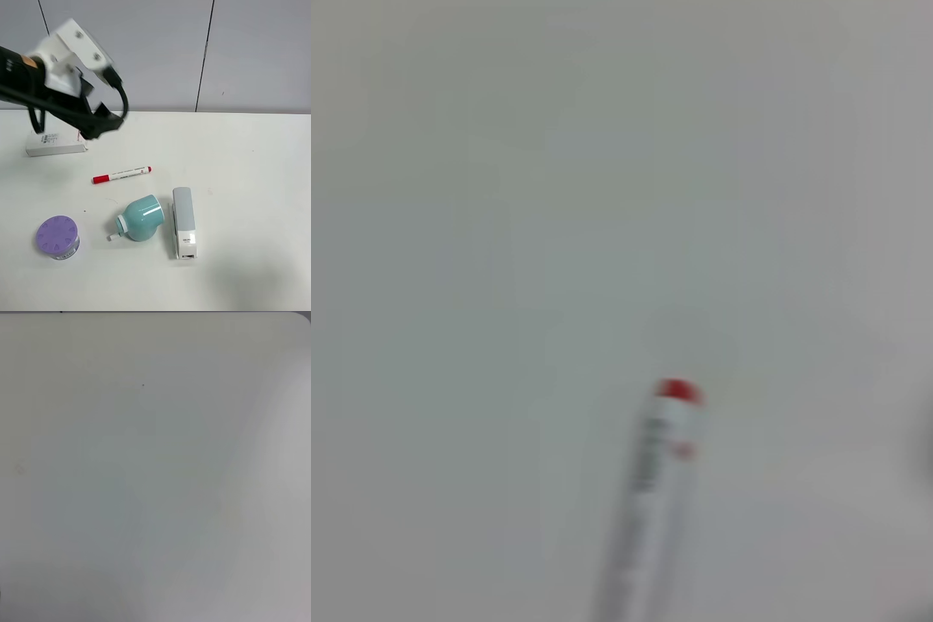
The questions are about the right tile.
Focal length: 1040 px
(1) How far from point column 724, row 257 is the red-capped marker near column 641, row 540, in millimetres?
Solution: about 104 mm
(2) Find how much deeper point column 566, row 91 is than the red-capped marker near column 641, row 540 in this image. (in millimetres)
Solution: about 71 mm
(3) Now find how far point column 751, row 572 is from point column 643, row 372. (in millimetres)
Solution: about 74 mm
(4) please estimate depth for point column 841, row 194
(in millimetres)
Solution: about 379 mm
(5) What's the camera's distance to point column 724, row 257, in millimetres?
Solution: about 377 mm
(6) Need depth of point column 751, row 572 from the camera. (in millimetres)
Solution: about 337 mm
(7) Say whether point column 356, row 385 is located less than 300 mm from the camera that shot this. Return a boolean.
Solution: false
